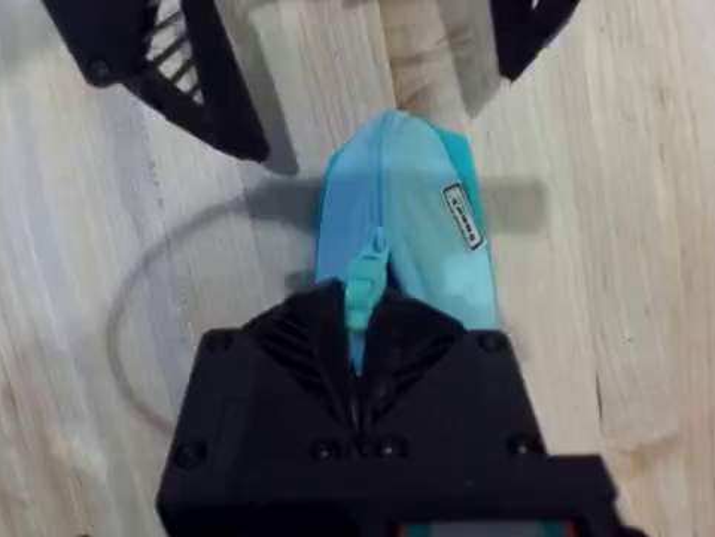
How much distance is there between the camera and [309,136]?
0.30 metres

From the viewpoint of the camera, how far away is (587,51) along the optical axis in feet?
0.97

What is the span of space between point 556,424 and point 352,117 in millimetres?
216

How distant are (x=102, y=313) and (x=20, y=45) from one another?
151 mm

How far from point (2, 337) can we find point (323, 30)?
0.25m

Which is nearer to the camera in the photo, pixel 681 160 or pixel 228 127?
pixel 228 127

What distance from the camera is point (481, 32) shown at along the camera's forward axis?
293 millimetres

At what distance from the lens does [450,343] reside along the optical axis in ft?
0.52

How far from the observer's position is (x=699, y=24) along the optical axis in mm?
297

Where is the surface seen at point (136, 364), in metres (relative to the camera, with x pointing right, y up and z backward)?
(-0.128, -0.056, -0.314)

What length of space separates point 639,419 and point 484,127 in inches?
7.78

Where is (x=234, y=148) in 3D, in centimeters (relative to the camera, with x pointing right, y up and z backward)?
(-4.5, 4.4, -19.9)

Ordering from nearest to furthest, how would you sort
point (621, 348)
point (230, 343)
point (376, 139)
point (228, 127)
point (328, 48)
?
point (230, 343)
point (228, 127)
point (376, 139)
point (328, 48)
point (621, 348)

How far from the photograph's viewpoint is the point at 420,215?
0.23 m

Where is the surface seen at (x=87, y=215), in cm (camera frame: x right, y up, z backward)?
(-15.0, 3.0, -30.0)

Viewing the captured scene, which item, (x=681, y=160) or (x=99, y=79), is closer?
(x=99, y=79)

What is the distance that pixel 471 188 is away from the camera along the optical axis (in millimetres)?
277

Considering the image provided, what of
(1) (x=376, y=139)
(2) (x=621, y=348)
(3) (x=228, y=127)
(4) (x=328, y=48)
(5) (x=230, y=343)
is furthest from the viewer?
(2) (x=621, y=348)

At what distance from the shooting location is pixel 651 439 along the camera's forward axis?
0.33m

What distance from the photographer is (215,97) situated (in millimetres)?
186

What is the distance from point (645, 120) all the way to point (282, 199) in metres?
0.21

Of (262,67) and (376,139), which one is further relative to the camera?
(262,67)

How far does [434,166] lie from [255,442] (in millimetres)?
170
